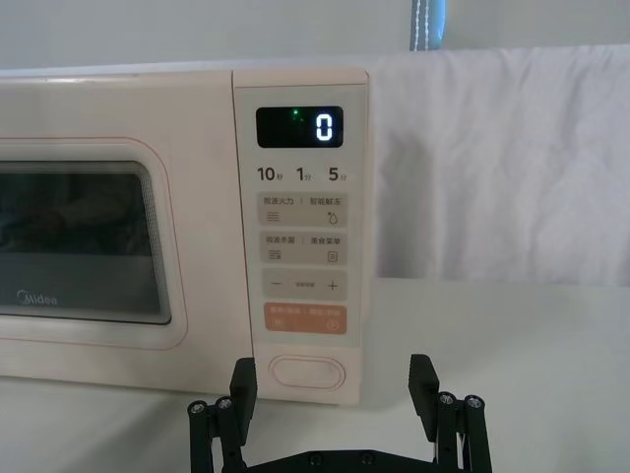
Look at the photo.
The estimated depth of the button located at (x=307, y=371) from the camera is 29 centimetres.
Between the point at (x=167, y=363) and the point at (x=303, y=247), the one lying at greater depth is the point at (x=167, y=363).
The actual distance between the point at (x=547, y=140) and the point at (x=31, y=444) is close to 67 centimetres.
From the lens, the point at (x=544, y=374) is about 35 centimetres away.
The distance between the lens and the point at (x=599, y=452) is 27 centimetres.
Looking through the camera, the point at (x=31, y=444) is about 28 centimetres away.
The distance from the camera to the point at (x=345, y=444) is 28 centimetres.
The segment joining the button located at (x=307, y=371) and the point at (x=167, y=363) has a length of 11 centimetres.
